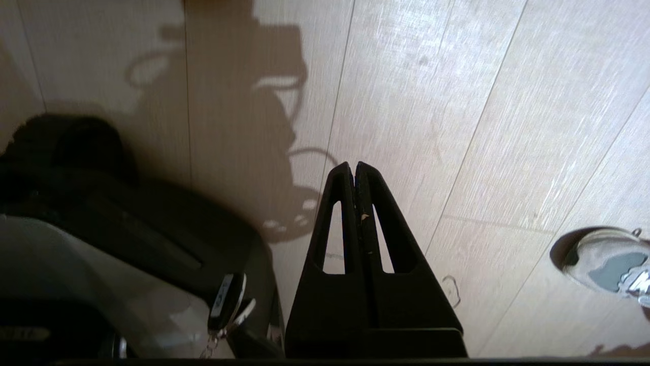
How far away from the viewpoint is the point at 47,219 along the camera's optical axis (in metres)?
0.265

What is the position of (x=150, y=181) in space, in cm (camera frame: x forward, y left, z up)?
(49.7, 26.8, 0.7)

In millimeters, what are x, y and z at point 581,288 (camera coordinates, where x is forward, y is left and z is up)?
(576, -452, -181)

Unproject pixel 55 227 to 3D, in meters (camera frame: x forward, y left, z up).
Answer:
(0.265, 0.221, -0.034)

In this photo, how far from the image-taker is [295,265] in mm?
575

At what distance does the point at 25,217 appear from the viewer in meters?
0.263

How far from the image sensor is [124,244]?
29.0 centimetres

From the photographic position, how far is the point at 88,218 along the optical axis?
0.928ft

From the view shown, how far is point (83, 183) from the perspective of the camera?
306 mm

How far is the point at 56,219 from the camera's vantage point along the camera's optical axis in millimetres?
268

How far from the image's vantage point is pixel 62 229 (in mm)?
269

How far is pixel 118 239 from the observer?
0.950 feet
